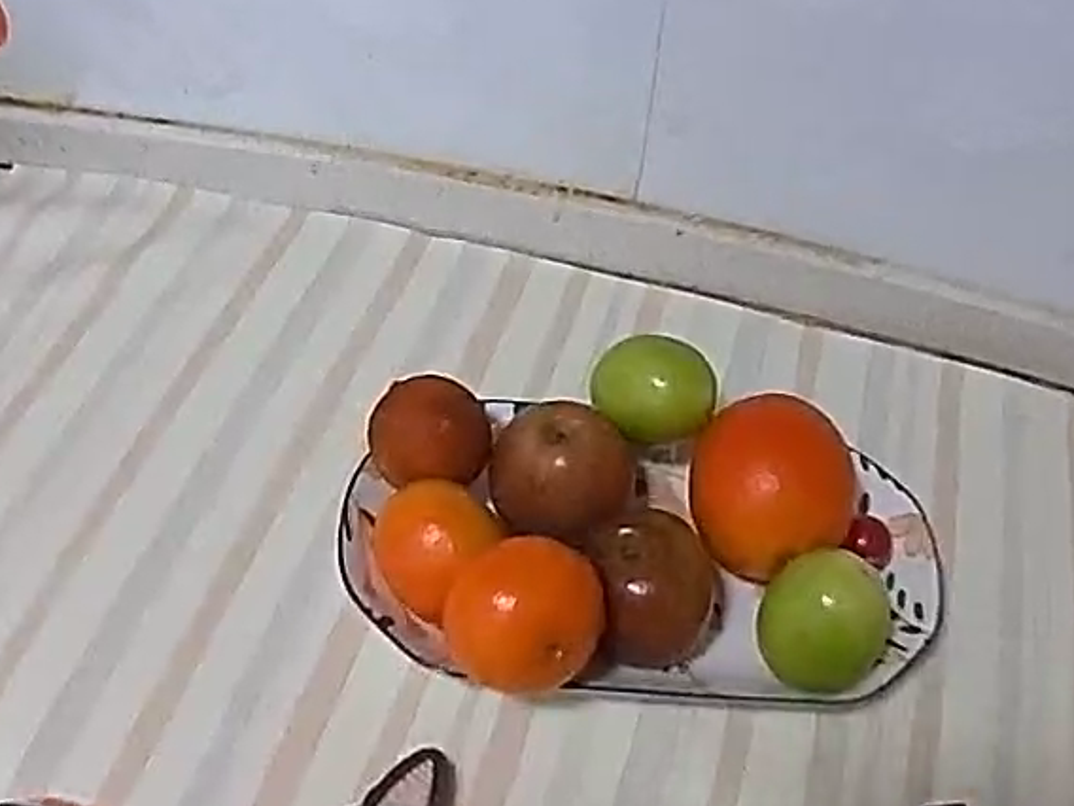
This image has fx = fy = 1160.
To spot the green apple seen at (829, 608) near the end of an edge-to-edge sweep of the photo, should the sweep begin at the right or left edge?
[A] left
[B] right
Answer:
[A] left
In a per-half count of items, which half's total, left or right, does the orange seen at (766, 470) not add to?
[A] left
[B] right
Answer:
[A] left
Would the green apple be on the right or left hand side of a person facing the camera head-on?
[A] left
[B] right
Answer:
[A] left
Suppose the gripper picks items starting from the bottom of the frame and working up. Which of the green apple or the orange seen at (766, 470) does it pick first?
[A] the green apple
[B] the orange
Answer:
[A] the green apple
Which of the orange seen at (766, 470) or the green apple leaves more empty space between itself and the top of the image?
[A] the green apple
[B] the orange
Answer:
[A] the green apple
